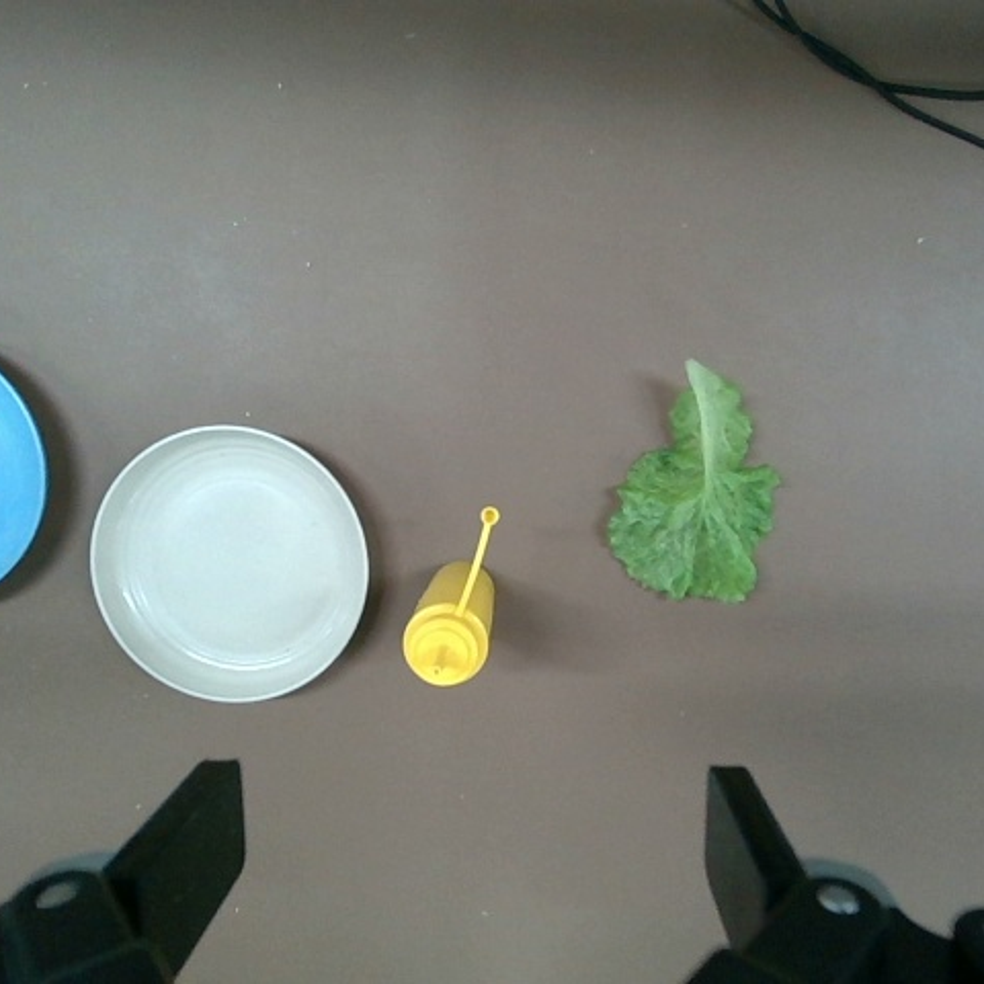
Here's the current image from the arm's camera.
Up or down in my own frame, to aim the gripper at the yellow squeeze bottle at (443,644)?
down
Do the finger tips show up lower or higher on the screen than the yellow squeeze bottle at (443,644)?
lower
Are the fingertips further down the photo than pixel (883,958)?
no
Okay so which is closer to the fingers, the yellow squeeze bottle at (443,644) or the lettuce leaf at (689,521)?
the yellow squeeze bottle
